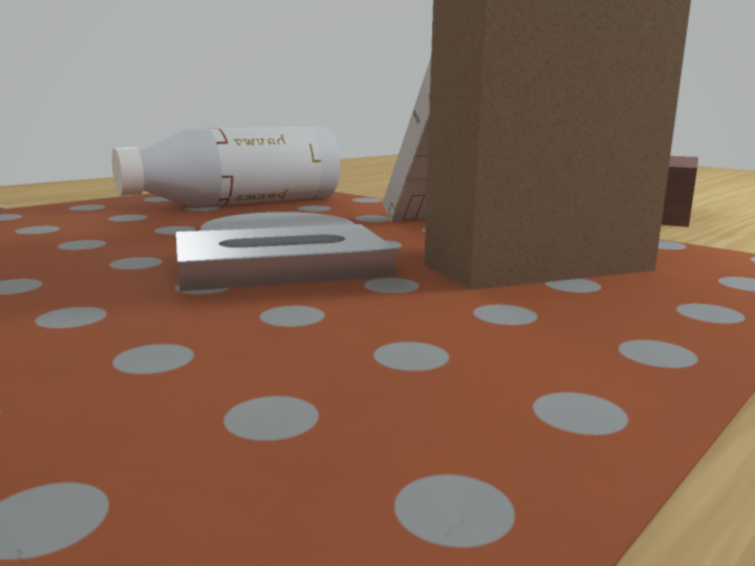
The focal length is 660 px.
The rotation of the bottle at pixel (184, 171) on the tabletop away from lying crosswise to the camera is 32°.
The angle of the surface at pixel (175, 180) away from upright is 14°.
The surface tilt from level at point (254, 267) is 90°.
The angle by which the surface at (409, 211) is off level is 53°.
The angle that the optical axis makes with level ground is 16°.
